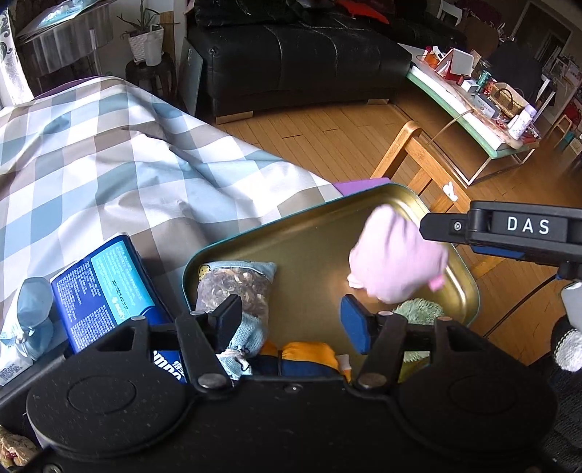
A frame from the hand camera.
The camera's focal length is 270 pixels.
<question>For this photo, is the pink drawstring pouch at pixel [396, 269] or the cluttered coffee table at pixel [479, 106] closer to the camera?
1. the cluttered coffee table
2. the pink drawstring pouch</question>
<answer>2</answer>
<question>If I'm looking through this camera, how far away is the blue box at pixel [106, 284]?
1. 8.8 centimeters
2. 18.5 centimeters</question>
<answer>2</answer>
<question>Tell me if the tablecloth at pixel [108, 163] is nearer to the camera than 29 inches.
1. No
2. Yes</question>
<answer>2</answer>
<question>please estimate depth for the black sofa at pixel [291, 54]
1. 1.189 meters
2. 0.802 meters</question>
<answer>2</answer>
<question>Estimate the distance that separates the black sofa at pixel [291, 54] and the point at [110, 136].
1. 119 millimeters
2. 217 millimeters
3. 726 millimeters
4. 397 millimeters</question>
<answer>3</answer>
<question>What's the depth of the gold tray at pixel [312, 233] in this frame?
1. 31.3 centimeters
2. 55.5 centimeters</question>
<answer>1</answer>
